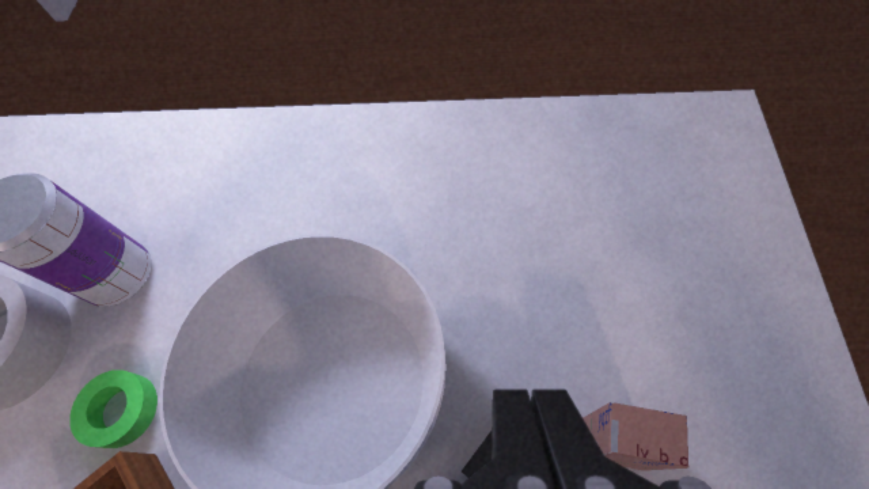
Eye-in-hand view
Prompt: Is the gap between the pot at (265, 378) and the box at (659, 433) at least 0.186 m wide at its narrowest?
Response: no

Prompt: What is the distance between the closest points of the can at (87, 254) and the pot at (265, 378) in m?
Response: 0.110 m

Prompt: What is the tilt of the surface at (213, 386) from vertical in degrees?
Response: 21 deg

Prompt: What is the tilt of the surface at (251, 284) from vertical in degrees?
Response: 9 deg

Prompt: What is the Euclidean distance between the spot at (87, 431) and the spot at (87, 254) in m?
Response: 0.136 m

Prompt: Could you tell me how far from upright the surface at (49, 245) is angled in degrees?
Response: 0 deg

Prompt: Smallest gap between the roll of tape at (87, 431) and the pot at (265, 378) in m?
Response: 0.060 m

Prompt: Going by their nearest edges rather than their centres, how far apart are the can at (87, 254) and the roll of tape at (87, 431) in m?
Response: 0.066 m

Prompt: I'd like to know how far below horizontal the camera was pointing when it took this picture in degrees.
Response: 63 deg

